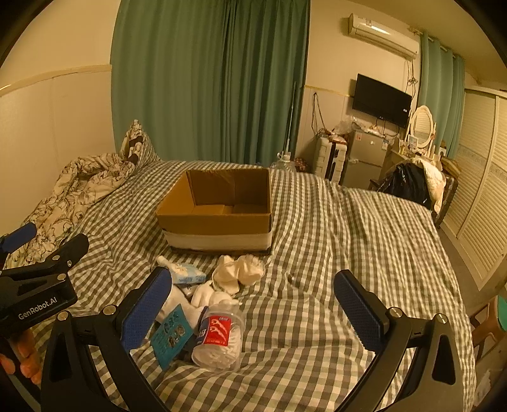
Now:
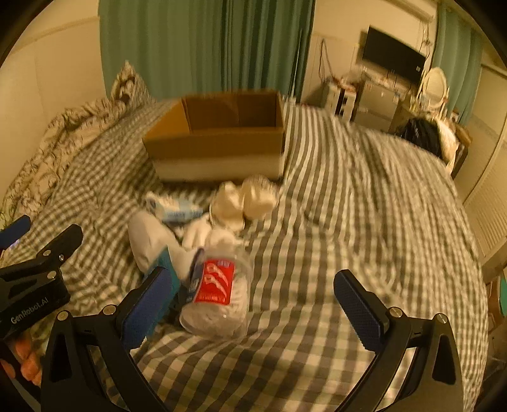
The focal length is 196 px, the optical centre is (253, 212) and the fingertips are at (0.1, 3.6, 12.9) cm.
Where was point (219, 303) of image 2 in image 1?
[220, 345]
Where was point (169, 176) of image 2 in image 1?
[177, 245]
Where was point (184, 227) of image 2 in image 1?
[192, 288]
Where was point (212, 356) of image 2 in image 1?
[215, 379]
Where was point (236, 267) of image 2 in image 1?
[233, 321]
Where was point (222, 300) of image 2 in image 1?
[223, 343]
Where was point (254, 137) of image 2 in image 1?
[247, 220]
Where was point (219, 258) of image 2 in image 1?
[220, 314]
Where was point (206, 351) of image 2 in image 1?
[210, 377]
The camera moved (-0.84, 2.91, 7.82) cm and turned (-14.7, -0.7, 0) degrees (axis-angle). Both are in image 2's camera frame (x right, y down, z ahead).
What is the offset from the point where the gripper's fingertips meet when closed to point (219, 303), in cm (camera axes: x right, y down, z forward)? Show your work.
In image 1: (220, 345)
Lens distortion: too large to triangulate
Depth by eye ≈ 14.4 cm
Right of the camera ≈ -2.7 cm
Down from the camera ≈ 7.3 cm
From the fingertips = (right, down, depth) − fingertips = (-2.7, 7.3, 14.4) − (0.1, 3.6, 12.9) = (-2.8, 3.7, 1.5) cm
Is that point where the fingertips would close? no
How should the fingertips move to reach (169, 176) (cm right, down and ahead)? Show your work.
In image 1: (177, 245)
Lens distortion: too large to triangulate
Depth by eye ≈ 30.9 cm
Right of the camera ≈ -14.4 cm
Down from the camera ≈ -6.2 cm
From the fingertips = (right, down, depth) − fingertips = (-14.4, -6.2, 30.9) − (0.1, 3.6, 12.9) = (-14.5, -9.8, 18.0) cm
Is that point where the fingertips would close? no
